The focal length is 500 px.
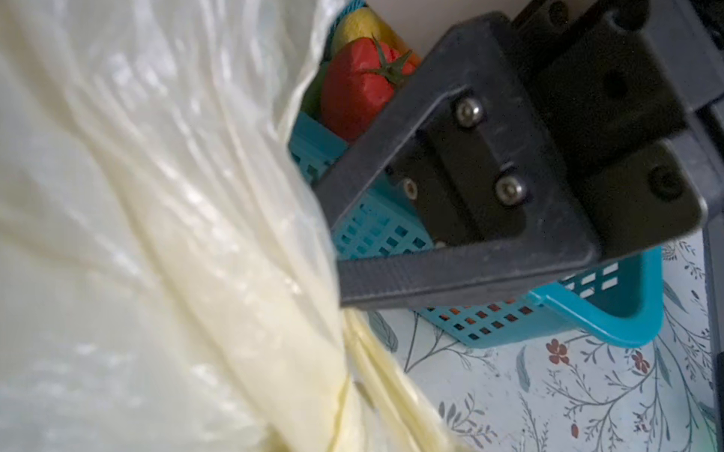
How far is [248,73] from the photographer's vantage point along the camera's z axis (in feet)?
0.22

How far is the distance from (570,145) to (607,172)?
0.01 metres

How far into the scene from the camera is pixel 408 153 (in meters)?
0.15

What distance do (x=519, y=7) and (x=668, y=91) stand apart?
49 mm

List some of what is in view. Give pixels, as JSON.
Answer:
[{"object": "toy tomato", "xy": [364, 89]}]

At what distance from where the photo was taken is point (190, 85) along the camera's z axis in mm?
61

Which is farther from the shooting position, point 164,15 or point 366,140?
point 366,140

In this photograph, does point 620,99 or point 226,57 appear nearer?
point 226,57

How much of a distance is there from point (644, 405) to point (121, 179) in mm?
402

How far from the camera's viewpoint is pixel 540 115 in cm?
13.2

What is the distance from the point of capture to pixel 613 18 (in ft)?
0.40

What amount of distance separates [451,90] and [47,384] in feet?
0.34

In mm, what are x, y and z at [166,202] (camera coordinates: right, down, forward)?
(-22, -2, 57)

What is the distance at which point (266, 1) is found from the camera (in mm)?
73

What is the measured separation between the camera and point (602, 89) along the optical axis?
124 millimetres

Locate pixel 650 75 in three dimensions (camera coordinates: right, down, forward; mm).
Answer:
(64, -31, 116)

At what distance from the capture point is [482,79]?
127 millimetres
